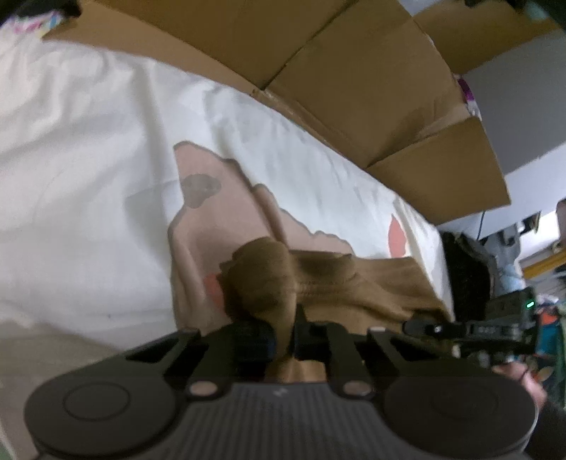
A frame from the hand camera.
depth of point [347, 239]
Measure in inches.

9.4

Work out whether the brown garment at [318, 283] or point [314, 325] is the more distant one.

brown garment at [318, 283]

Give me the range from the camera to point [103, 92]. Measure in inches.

4.6

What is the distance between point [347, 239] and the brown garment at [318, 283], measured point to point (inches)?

3.7

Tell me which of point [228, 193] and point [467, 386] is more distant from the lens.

point [228, 193]

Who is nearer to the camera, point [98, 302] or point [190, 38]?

point [98, 302]

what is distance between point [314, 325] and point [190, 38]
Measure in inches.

12.7

